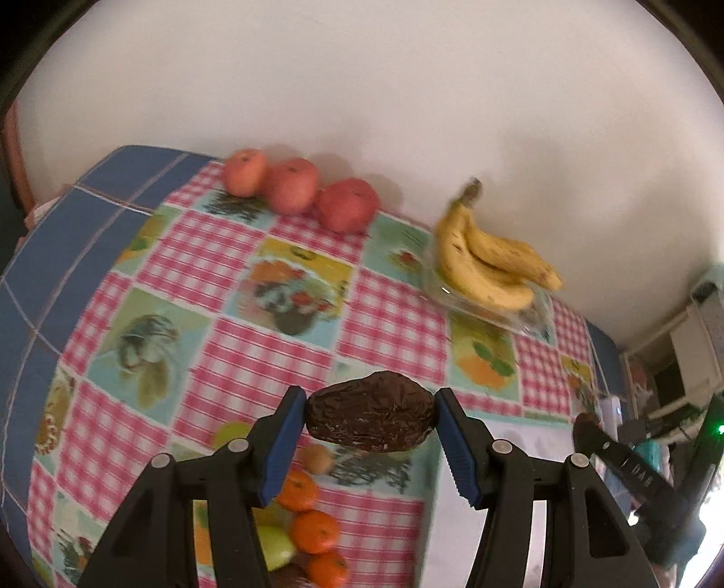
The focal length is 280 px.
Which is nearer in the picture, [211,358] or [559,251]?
[211,358]

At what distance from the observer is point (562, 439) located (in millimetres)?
306

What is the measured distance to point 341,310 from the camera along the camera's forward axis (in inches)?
11.82

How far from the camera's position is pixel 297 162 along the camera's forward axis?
0.31 meters

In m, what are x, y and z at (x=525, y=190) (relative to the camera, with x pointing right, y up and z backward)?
(0.240, 0.192, -0.338)

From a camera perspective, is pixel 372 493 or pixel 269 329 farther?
pixel 269 329

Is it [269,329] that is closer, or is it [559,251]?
[269,329]

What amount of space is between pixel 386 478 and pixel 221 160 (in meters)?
0.52

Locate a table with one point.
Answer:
[82, 253]

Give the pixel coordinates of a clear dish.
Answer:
(521, 316)

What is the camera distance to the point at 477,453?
0.08 metres

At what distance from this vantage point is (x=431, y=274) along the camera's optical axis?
31.7cm

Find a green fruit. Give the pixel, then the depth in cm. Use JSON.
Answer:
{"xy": [274, 545], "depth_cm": 14.7}

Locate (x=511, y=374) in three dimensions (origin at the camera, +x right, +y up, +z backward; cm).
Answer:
(19.4, -7.6, -33.1)

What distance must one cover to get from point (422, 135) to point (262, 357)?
1.123 ft

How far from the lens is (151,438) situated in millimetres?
175

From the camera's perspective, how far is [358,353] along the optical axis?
28.1 cm

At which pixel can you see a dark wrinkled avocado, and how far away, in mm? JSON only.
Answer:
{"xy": [370, 413], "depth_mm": 109}

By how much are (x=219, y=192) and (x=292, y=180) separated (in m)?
0.12

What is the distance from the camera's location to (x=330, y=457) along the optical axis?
212 mm

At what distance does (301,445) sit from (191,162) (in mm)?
467
